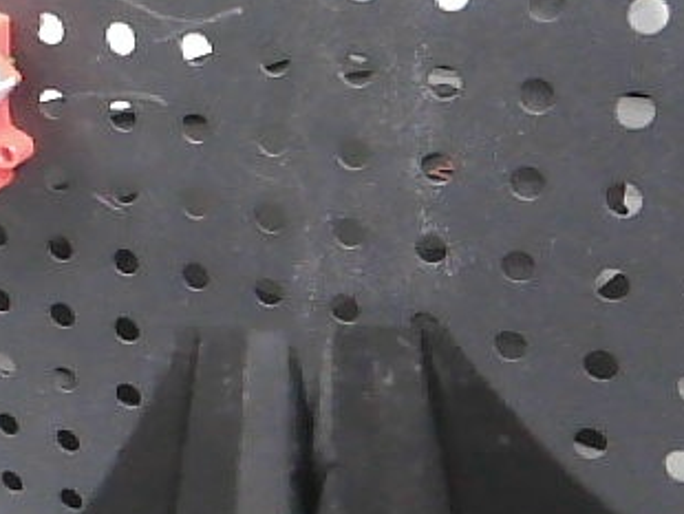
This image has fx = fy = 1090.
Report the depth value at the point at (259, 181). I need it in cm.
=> Looking through the camera, the point at (259, 181) is about 21 cm away.
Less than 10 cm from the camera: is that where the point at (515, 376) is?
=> no
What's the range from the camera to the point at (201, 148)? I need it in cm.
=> The point at (201, 148) appears at a camera distance of 21 cm.
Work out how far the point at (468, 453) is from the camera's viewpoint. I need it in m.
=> The depth of the point at (468, 453) is 0.09 m.
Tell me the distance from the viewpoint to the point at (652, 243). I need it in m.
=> The distance from the camera to the point at (652, 243) is 0.19 m.
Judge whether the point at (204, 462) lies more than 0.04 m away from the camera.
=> yes
